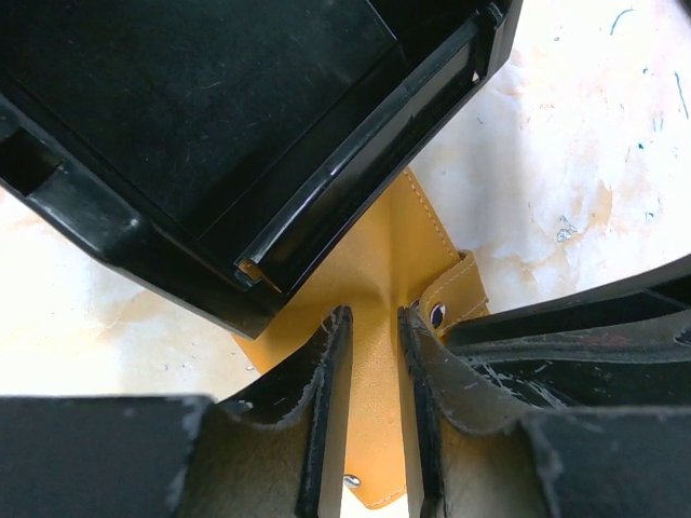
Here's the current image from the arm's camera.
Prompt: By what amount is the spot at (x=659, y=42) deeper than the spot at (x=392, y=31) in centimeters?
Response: 5

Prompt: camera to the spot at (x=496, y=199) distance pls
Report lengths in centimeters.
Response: 19

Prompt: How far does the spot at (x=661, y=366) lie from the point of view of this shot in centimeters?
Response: 10

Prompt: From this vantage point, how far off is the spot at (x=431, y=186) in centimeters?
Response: 18

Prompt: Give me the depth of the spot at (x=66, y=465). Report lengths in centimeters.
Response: 3

